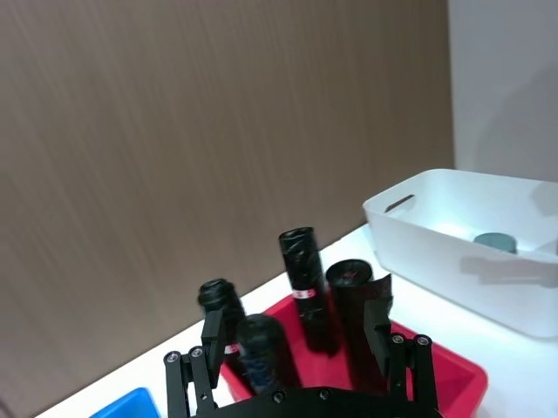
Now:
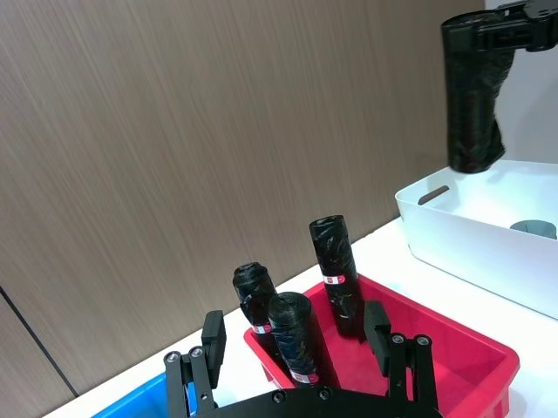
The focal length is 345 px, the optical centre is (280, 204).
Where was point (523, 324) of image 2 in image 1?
[486, 335]
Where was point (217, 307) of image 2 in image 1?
[179, 320]
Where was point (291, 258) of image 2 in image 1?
[258, 266]
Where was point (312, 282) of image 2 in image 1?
[279, 292]
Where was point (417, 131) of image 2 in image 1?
[384, 140]
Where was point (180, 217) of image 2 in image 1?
[141, 225]
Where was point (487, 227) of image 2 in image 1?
[454, 241]
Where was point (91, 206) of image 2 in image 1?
[38, 214]
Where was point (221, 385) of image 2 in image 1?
hidden
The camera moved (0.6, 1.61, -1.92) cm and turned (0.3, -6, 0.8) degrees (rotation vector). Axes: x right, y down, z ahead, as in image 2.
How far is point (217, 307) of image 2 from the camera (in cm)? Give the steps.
In image 1: (179, 320)
Lens distortion: small
Corrected for the turn = (179, 320) rotated by (-0.3, 6, -0.8) degrees = (219, 320)
Shift in y = 320 - 307 = 13 px
Pixels from centre = 320 - 204 = 116 px
Depth = (focal length * move down - pixels from centre * move ahead) / shift = (345 * 1.61 - 116 * (-1.92)) / 13 = (555.45 - (-222.72)) / 13 = 778.17 / 13 = 59.9 cm
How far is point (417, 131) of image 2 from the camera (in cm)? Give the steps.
In image 1: (384, 140)
Lens distortion: small
Corrected for the turn = (384, 140) rotated by (-0.3, 6, -0.8) degrees = (424, 138)
Shift in x = 424 - 417 = 7 px, too small to triangulate
Depth by eye: about 72.6 cm
